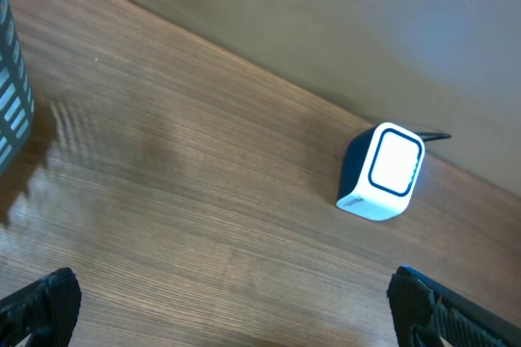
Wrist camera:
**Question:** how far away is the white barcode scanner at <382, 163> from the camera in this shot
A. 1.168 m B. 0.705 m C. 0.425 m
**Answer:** C

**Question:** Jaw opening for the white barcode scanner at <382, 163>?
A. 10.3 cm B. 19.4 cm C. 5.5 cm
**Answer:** A

